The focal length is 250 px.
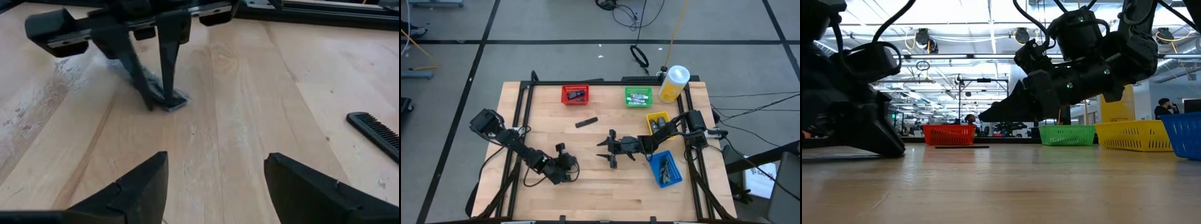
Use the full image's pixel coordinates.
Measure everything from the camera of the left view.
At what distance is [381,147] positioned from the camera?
208 millimetres

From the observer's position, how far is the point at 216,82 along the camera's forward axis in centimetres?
27.2

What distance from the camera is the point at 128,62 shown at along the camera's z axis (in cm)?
21.5

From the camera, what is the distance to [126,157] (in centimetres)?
17.9

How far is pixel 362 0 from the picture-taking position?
68.75 inches

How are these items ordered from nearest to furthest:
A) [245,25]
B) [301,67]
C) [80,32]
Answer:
[80,32] < [301,67] < [245,25]

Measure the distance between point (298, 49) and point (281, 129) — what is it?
0.192 meters

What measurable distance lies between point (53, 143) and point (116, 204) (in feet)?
0.496

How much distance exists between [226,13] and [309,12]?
28.1 centimetres

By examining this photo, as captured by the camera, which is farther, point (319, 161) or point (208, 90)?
point (208, 90)

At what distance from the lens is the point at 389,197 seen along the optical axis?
0.171m

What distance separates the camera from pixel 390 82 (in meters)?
0.304

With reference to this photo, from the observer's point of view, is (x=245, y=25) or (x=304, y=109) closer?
(x=304, y=109)

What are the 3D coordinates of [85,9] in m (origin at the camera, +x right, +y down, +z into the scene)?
(-0.195, -0.176, 0.426)

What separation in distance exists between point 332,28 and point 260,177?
387 mm

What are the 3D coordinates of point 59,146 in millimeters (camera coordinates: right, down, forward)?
(-104, 25, 181)

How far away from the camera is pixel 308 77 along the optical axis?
0.296m
